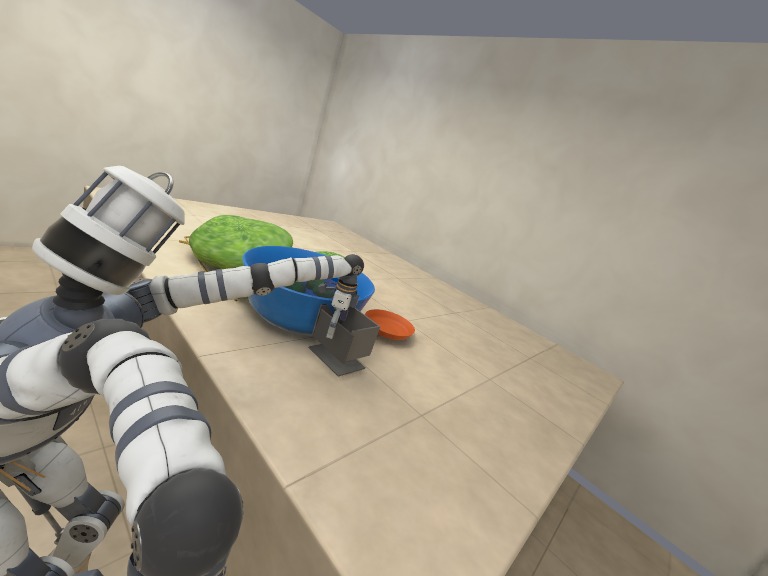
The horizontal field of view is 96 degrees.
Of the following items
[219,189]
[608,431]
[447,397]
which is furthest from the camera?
[219,189]

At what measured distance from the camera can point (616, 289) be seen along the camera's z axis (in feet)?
7.157

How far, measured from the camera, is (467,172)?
2.830 metres

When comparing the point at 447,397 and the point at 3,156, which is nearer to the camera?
the point at 447,397

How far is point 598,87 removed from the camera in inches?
87.02

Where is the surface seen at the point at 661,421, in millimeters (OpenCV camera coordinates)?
(1638, 788, 2055)

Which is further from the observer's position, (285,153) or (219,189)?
(285,153)

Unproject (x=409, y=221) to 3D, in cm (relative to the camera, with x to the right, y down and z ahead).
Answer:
(23.7, -61.8, 323.6)

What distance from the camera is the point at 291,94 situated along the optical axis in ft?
11.972

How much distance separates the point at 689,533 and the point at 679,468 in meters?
0.364

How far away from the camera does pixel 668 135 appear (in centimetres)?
199.2

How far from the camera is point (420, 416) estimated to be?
3.629ft

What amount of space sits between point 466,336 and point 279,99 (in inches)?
125.46

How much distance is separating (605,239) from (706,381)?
950 millimetres

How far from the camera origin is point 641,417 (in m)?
2.118

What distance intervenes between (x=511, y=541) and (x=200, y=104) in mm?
3774

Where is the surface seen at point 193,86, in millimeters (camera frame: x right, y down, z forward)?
(-1665, -1761, 3041)

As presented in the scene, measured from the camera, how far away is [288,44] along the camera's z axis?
134.45 inches

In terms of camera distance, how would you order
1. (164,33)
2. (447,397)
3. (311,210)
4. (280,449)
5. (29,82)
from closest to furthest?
(280,449) < (447,397) < (29,82) < (164,33) < (311,210)

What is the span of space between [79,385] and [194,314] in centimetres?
90.8

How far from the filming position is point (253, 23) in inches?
123.57

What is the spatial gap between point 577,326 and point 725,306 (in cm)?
72.7

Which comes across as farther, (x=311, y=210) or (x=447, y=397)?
(x=311, y=210)
